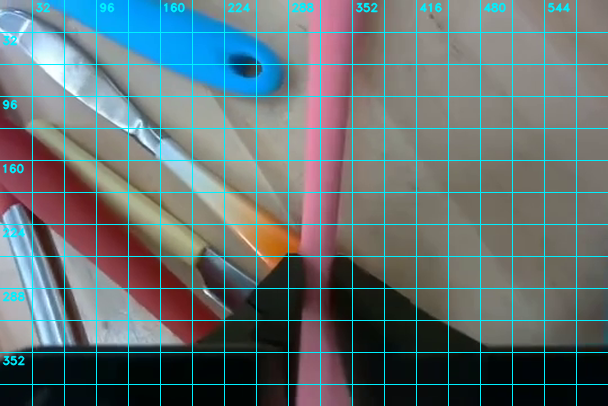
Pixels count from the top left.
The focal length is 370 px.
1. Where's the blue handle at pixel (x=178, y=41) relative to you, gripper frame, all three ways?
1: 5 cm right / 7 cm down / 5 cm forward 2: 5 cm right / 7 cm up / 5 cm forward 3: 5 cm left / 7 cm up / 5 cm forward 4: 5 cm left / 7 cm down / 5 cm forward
3
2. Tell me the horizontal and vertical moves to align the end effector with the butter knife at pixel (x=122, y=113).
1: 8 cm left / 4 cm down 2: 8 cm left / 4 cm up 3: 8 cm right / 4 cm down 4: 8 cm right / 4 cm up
2
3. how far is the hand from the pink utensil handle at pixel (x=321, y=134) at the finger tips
4 cm
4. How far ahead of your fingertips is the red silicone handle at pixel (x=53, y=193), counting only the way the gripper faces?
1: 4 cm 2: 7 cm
1
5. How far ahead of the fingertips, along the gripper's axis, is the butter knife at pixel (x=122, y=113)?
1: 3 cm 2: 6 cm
2
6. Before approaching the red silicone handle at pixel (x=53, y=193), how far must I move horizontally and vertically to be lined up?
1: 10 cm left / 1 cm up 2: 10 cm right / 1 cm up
1
